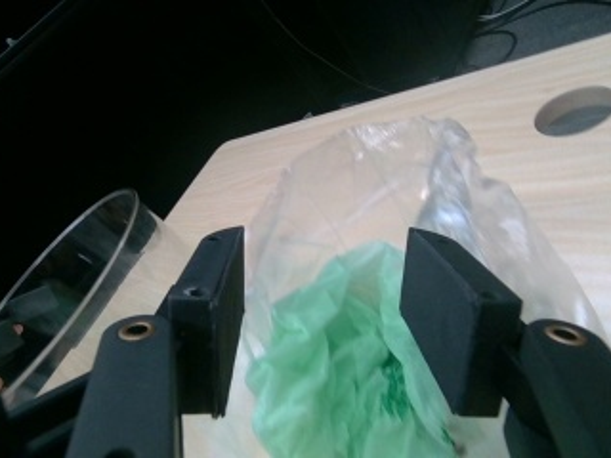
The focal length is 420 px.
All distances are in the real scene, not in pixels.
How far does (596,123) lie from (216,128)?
124.1 cm

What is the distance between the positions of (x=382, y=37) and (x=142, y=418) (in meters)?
1.666

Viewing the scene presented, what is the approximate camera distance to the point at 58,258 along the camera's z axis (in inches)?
12.11

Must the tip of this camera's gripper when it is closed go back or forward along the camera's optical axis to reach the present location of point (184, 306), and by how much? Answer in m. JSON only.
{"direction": "back", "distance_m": 0.040}

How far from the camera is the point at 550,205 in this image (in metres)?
0.266

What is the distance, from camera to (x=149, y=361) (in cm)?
6.1

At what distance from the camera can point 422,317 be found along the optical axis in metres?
0.096

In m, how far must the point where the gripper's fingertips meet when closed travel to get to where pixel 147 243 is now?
0.158

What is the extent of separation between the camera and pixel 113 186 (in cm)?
116.4

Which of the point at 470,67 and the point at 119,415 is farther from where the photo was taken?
the point at 470,67

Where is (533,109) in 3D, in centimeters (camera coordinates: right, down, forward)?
(17.4, -9.1, 32.6)

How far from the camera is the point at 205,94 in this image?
134.9 cm

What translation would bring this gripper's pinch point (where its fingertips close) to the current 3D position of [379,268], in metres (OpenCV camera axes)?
(0.035, 0.014, 0.105)

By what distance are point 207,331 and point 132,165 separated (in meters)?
1.244

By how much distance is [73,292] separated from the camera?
30.8cm

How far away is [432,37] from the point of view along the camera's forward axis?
152.3 centimetres

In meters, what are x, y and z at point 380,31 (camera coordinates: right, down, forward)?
(0.269, -0.712, 1.506)

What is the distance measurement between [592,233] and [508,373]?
207 millimetres

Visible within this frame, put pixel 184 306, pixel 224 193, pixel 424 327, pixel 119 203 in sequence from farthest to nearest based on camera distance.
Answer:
pixel 224 193 > pixel 119 203 > pixel 424 327 > pixel 184 306

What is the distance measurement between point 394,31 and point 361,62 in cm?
15.5

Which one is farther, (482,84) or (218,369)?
(482,84)

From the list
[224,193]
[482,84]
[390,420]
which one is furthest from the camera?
[224,193]

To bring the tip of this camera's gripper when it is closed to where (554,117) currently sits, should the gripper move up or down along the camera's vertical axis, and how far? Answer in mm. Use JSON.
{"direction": "up", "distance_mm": 88}

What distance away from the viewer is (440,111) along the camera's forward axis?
0.396 meters

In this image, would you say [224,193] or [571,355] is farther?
[224,193]

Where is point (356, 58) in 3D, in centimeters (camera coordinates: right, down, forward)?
(18.9, -64.9, 158.3)

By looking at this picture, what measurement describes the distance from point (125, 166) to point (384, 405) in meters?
1.167
